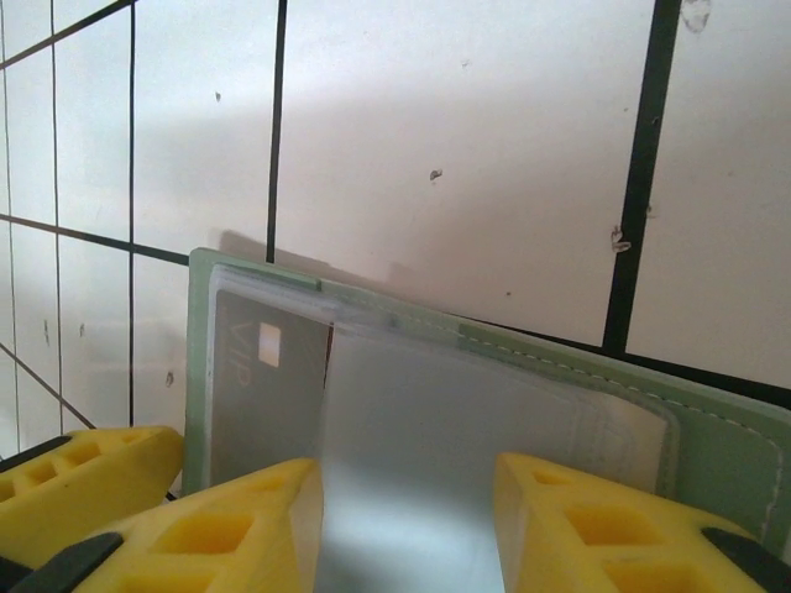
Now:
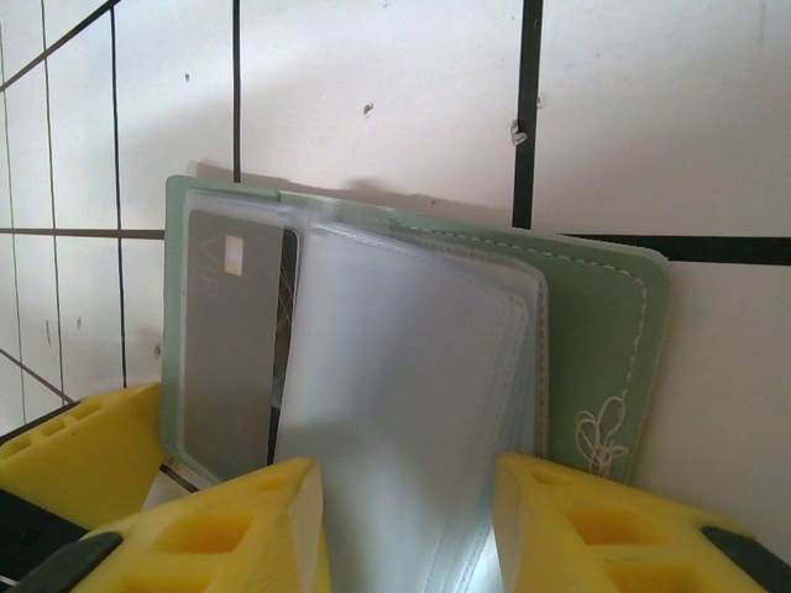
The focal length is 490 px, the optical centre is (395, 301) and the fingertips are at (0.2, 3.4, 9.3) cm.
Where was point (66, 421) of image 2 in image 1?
[56, 464]
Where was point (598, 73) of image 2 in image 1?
[729, 194]
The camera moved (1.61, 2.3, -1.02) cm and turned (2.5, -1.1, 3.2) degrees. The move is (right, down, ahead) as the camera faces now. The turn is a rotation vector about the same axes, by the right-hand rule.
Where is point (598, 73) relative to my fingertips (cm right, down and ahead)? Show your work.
Match in image 1: (729, 194)
Lens distortion: small
Without the rotation = (729, 194) rotated by (-2.5, 1.1, -3.2) degrees = (734, 196)
Shift in x = 734 - 598 = 136 px
Pixels from centre = 734 - 395 = 339 px
Depth = (focal length * move right - pixels from centre * move ahead) / shift = (490 * 1.61 - 339 * (-1.02)) / 136 = (788.9 - (-345.78)) / 136 = 1134.68 / 136 = 8.3 cm
Right of the camera = (x - centre x) * depth / focal length = (598 - 395) * 8.3 / 490 = 3.4 cm
Down from the camera = (y - centre y) * depth / focal length = (73 - 301) * 8.3 / 490 = -3.9 cm
Offset = (right, down, depth) - fingertips = (3.4, -3.9, 8.3) - (0.2, 3.4, 9.3) = (3.2, -7.3, -1.0) cm
Would the fingertips close on that exact spot? no
